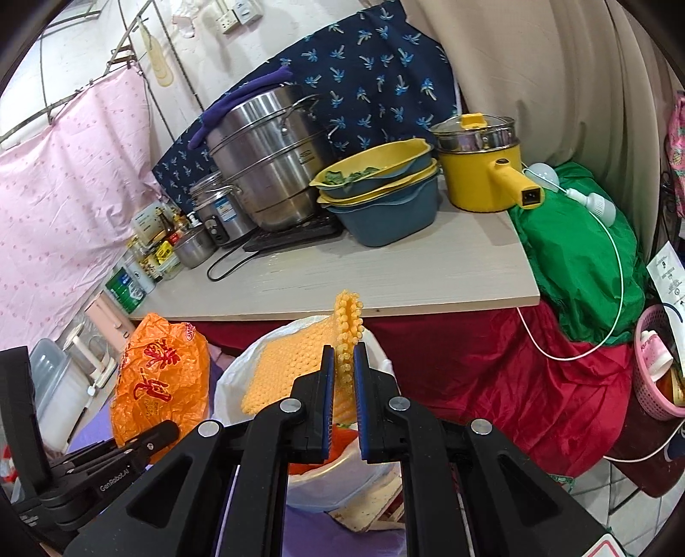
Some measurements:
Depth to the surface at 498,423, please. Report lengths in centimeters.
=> 52.7 cm
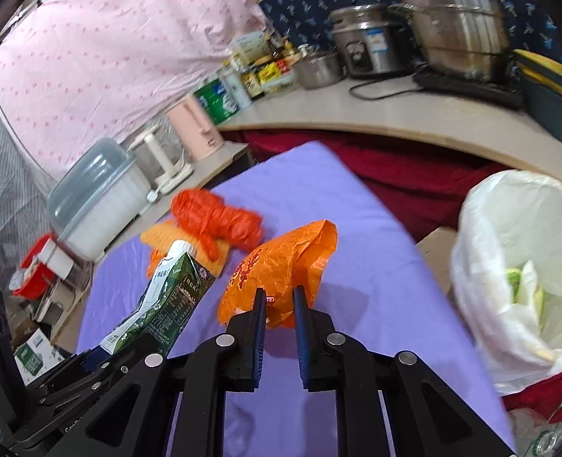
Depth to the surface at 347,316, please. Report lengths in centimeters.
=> 21.0 cm
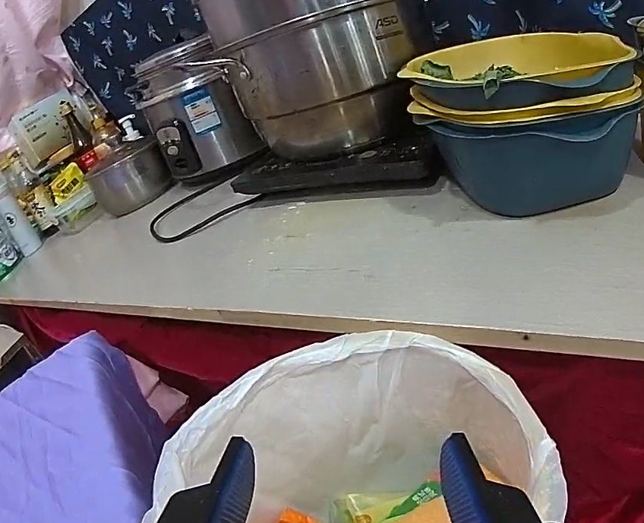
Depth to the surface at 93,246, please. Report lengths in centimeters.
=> 80.9 cm
